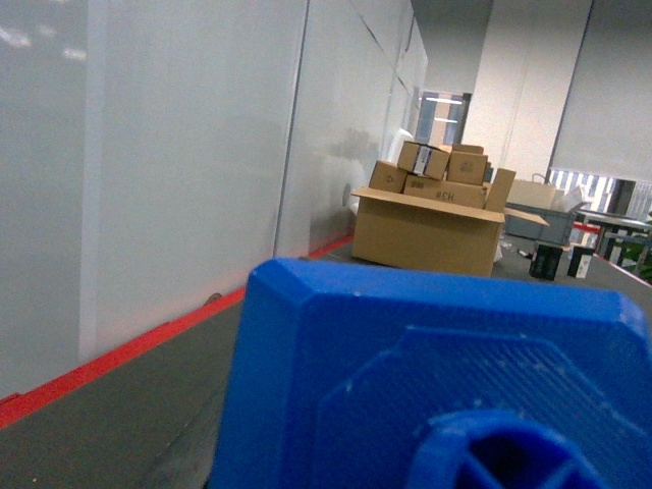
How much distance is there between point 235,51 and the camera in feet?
2.652

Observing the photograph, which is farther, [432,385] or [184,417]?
[184,417]

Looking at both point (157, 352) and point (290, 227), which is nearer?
point (157, 352)

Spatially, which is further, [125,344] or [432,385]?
[125,344]

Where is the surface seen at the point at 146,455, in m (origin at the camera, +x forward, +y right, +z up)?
(0.450, -0.210, -0.224)

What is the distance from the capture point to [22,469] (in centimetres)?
41.0

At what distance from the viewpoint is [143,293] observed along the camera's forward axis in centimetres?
70.8

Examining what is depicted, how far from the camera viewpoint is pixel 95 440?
1.508 ft

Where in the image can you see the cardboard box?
(428, 229)

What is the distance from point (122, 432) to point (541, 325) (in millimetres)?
539

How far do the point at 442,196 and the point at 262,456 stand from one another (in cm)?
136.1

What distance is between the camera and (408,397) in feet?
0.210

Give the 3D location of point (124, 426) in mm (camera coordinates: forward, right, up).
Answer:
(488, -254, -208)

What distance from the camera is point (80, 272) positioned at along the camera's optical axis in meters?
0.580

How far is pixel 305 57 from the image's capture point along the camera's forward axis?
1.103m

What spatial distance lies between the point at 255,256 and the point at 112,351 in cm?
48.0

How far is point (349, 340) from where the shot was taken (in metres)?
0.064

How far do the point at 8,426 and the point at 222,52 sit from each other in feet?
2.209
